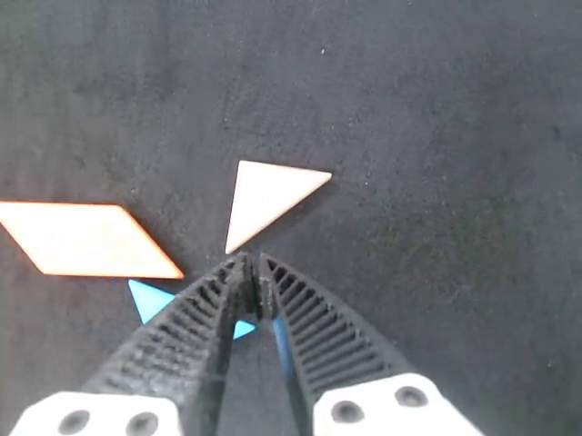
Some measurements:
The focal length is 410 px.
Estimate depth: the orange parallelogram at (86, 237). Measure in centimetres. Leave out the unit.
15.0
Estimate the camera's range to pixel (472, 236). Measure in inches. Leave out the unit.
6.2
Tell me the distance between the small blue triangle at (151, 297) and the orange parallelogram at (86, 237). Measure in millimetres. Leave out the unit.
32
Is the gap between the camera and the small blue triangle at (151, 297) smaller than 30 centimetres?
Yes.
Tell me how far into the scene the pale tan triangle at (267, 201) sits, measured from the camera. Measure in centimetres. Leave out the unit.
15.3
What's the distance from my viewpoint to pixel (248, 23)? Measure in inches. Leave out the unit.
6.8
